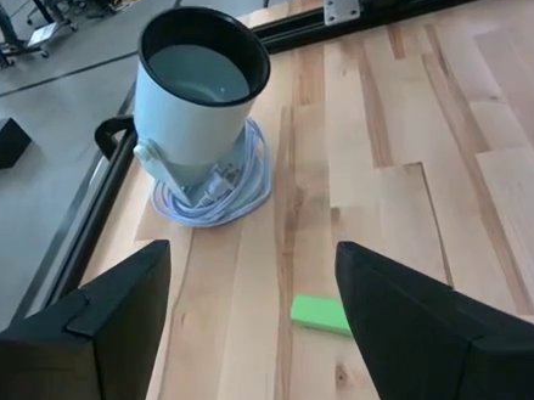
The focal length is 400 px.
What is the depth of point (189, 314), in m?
0.36
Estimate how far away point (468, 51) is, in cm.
45.5
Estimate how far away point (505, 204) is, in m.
0.32
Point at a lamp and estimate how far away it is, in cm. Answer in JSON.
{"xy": [204, 67], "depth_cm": 39.3}
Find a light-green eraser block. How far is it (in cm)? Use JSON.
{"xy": [318, 313], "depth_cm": 30.9}
